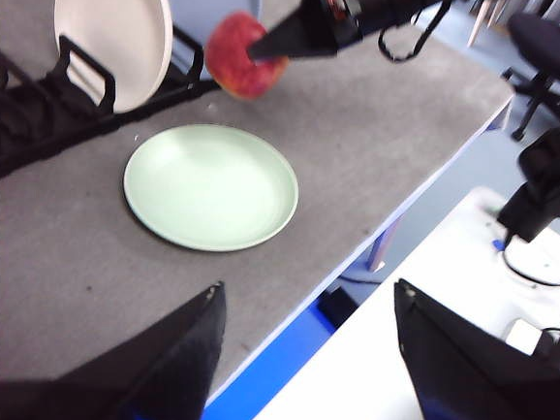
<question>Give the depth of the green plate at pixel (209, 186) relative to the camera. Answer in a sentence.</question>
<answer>The camera is separated from the green plate at pixel (209, 186) by 53.8 centimetres.</answer>
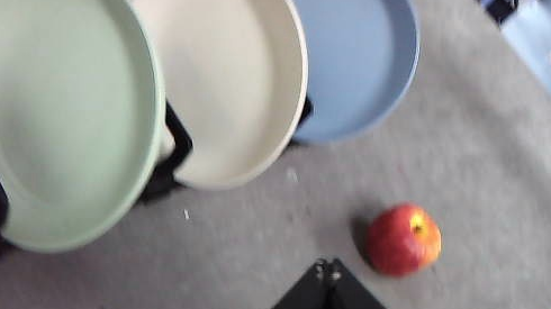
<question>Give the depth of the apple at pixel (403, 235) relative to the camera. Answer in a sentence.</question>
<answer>The camera is separated from the apple at pixel (403, 235) by 49.5 centimetres.</answer>
